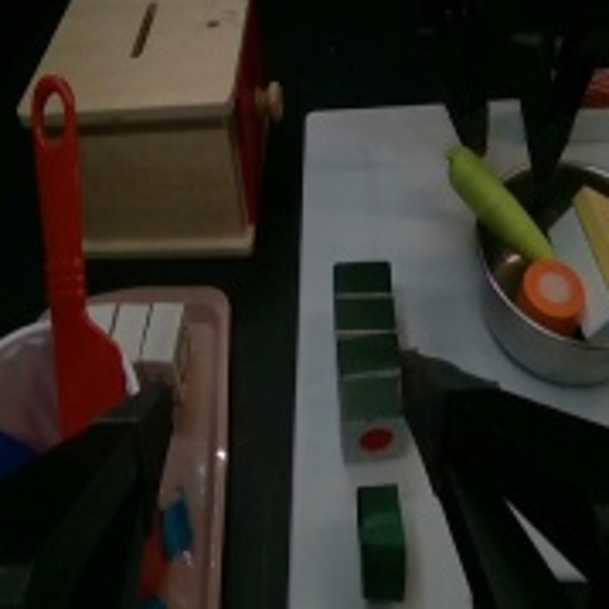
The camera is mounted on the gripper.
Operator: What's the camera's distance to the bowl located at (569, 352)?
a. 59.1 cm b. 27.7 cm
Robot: b.
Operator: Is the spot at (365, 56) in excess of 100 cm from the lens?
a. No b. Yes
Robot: a.
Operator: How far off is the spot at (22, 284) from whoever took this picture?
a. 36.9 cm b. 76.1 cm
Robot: a.
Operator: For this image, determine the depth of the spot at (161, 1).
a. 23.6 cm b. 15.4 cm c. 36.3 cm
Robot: c.
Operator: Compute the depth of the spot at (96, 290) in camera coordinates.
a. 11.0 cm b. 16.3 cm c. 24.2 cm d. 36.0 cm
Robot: d.
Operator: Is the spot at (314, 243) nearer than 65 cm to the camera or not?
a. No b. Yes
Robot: b.
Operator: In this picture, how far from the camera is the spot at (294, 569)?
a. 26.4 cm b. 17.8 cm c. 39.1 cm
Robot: a.
